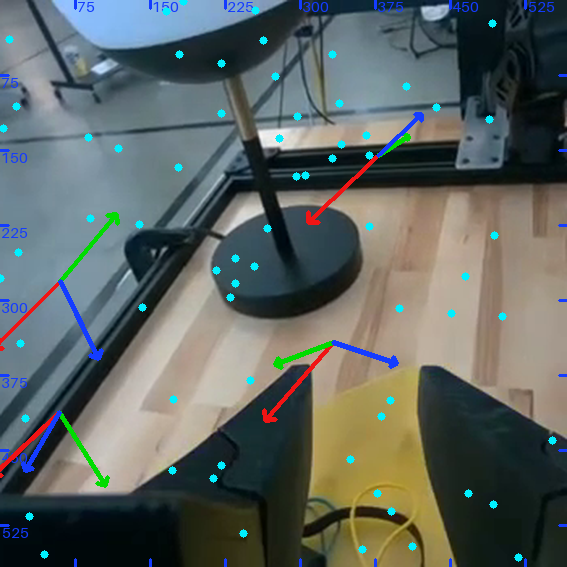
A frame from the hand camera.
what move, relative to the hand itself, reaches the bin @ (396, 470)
Right by 1.6 inches, down by 6.8 inches, forward by 7.5 inches.
